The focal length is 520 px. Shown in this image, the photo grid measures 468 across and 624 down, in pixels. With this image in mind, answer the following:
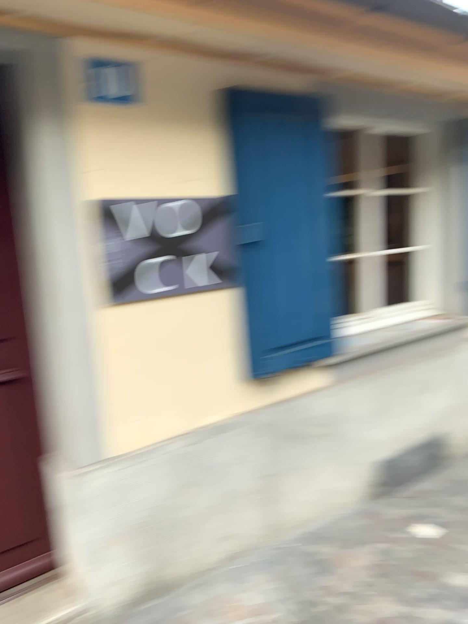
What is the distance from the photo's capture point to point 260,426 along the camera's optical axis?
2.44 meters

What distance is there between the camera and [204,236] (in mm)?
2178

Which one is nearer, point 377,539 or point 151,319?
point 151,319

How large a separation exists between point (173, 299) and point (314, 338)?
830 millimetres

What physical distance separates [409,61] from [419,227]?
1299mm

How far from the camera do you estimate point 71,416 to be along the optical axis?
1.89 meters

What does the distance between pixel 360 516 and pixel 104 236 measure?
2.00 m

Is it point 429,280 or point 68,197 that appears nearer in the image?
point 68,197

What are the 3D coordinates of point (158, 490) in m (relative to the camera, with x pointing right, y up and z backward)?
(-0.31, -0.73, -2.11)

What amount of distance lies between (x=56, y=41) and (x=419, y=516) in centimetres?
279

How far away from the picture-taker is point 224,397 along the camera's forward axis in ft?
7.61

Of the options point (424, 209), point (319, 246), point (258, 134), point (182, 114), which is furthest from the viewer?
point (424, 209)

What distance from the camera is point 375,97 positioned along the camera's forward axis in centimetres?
285

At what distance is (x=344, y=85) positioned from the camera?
8.80 ft

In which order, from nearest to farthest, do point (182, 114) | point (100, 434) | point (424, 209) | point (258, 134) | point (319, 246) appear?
point (100, 434)
point (182, 114)
point (258, 134)
point (319, 246)
point (424, 209)

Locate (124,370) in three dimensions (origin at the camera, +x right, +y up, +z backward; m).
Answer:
(-0.43, -0.23, -2.00)

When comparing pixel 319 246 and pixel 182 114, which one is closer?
pixel 182 114

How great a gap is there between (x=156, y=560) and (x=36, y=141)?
1.67 meters

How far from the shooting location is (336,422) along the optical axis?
2785 millimetres

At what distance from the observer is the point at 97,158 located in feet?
6.20

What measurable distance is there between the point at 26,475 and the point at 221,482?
0.81 metres

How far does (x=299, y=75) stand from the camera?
97.8 inches

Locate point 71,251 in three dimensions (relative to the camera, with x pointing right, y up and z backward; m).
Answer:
(-0.58, 0.21, -1.85)
